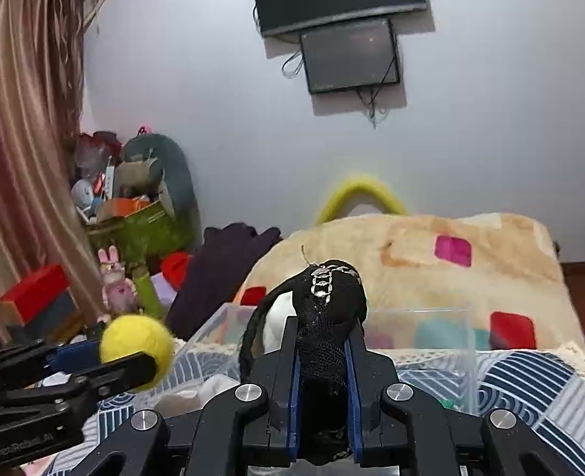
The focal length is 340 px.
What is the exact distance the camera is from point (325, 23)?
1198 mm

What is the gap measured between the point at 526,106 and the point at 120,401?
62.98 inches

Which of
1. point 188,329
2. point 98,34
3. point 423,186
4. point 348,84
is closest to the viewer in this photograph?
point 188,329

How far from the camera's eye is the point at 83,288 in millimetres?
1592

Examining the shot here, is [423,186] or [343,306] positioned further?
[423,186]

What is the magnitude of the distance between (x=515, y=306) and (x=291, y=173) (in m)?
1.247

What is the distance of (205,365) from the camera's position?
0.311 metres

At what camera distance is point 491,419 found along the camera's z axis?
6.2 centimetres

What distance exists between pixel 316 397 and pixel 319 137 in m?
1.474

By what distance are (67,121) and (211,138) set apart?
3.329 ft

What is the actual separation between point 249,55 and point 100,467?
1642mm

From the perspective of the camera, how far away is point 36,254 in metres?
1.405

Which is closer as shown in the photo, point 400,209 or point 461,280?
point 461,280

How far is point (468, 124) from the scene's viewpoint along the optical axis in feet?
4.017

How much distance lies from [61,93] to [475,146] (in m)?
2.283

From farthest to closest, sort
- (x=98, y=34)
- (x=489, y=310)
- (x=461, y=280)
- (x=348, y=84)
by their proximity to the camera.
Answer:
1. (x=98, y=34)
2. (x=348, y=84)
3. (x=461, y=280)
4. (x=489, y=310)

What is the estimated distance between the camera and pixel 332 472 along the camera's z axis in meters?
0.166

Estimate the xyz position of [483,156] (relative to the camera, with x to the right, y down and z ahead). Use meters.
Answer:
(0.816, -0.357, 1.253)

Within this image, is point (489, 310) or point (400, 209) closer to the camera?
point (489, 310)

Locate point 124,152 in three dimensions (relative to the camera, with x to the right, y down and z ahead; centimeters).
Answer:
(-98.4, -49.9, 175.0)

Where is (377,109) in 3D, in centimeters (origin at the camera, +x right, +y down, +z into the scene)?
(35.6, -55.2, 133.7)

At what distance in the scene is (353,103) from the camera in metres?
1.361

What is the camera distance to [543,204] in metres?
1.226
